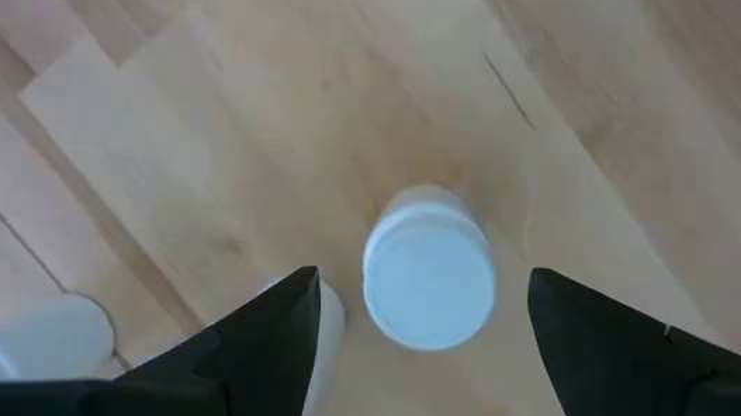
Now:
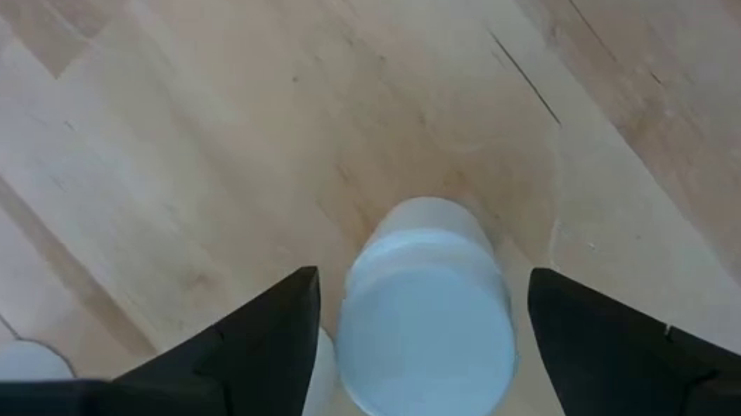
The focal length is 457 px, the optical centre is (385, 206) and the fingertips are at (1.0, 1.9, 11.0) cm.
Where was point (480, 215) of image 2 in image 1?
[468, 201]
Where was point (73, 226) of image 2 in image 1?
[122, 197]
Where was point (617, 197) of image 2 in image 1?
[577, 191]
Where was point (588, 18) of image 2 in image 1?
[560, 49]
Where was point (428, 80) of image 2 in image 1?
[432, 90]
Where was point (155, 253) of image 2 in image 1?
[191, 222]
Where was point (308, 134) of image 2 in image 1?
[330, 128]
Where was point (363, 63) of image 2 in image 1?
[380, 73]
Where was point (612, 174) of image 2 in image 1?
[573, 173]
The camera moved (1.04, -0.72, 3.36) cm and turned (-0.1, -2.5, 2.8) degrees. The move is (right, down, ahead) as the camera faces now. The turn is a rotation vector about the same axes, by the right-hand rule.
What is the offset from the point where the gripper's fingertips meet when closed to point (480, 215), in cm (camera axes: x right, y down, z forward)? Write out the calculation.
In image 1: (468, 201)
Lens distortion: small
Corrected for the turn = (468, 201) rotated by (0.1, 2.5, -2.8) degrees = (488, 196)
Disparity in y = 196 - 215 = -19 px
Pixels from centre = 196 - 206 = -10 px
Depth = (focal length * move down - pixels from centre * move ahead) / disparity = (457 * (-0.72) - (-10) * 3.36) / (-19) = (-329.04 - (-33.6)) / (-19) = -295.44 / (-19) = 15.5 cm
Right of the camera = (x - centre x) * depth / focal length = (480 - 385) * 15.5 / 457 = 3.2 cm
Down from the camera = (y - centre y) * depth / focal length = (215 - 206) * 15.5 / 457 = 0.3 cm
Offset = (right, down, depth) - fingertips = (3.2, 0.3, 15.5) - (1.0, 1.9, 11.0) = (2.2, -1.6, 4.5) cm
Would closing now pinch that exact spot? no
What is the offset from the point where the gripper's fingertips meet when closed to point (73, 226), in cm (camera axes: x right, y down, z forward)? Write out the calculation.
In image 1: (122, 197)
Lens distortion: small
Corrected for the turn = (122, 197) rotated by (0.1, 2.5, -2.8) degrees = (148, 208)
Disparity in x = 148 - 73 = 75 px
Pixels from centre = 148 - 385 = -237 px
Depth = (focal length * move right - pixels from centre * move ahead) / disparity = (457 * 1.04 - (-237) * 3.36) / 75 = (475.28 - (-796.32)) / 75 = 1271.6 / 75 = 17.0 cm
Right of the camera ≈ -11.8 cm
Down from the camera ≈ 0.8 cm
Offset = (right, down, depth) - fingertips = (-11.8, 0.8, 17.0) - (1.0, 1.9, 11.0) = (-12.8, -1.1, 6.0) cm
Would closing now pinch that exact spot? no
